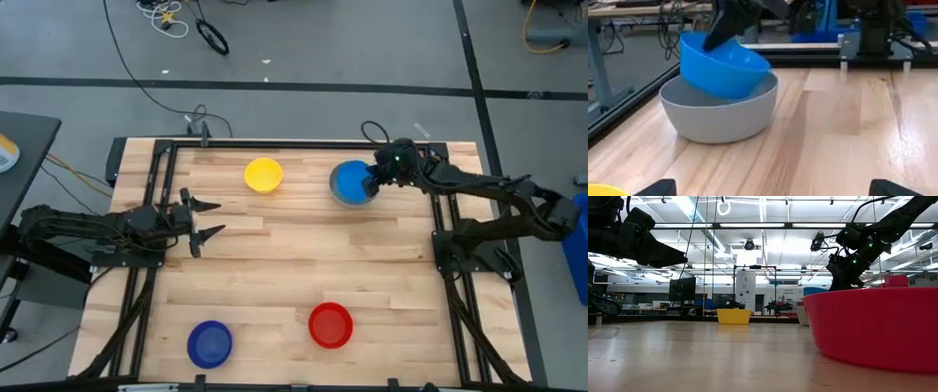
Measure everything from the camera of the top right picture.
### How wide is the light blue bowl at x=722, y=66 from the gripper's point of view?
Somewhere near 0.110 m.

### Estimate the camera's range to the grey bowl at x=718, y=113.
About 0.459 m.

